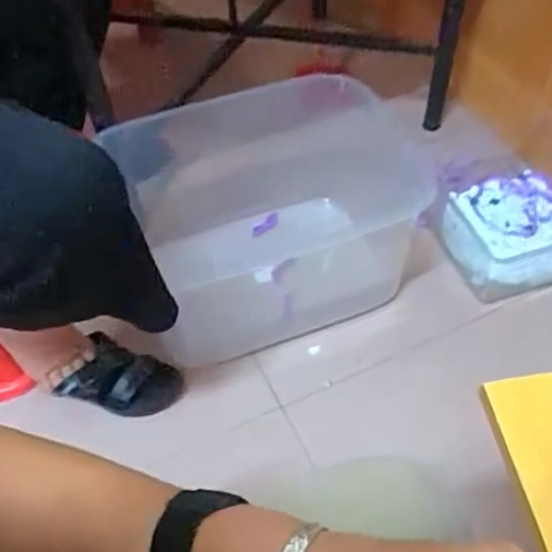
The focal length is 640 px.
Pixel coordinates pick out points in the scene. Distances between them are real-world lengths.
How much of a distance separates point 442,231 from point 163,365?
0.529 metres

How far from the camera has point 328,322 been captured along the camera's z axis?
105.7 cm

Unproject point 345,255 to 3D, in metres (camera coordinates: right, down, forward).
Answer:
(0.124, -0.036, 1.127)

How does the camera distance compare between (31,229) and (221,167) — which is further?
(221,167)

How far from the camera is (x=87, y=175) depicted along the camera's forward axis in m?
0.555

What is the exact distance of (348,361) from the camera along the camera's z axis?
102.3 centimetres

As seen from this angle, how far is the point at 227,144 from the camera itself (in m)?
1.349

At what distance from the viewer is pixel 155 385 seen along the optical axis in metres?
0.998

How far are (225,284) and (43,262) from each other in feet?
1.679

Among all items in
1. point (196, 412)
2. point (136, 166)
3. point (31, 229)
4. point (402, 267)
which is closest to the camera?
point (31, 229)

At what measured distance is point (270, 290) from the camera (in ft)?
3.739

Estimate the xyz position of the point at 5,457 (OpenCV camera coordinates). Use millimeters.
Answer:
(-131, 88, 309)

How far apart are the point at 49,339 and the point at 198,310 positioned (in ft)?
0.926

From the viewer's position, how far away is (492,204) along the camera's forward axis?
1.196m

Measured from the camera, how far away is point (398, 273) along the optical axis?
1.123 metres

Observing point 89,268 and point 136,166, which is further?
point 136,166

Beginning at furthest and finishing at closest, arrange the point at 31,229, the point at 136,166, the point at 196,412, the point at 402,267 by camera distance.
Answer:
the point at 136,166, the point at 402,267, the point at 196,412, the point at 31,229

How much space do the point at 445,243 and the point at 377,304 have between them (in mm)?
164

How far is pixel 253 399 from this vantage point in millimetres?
996

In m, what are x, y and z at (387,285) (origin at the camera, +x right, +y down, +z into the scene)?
(0.198, 0.018, 1.119)

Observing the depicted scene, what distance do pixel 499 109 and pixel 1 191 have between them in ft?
3.494

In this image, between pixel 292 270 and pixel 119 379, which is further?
pixel 292 270

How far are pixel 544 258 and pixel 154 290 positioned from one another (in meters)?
0.720
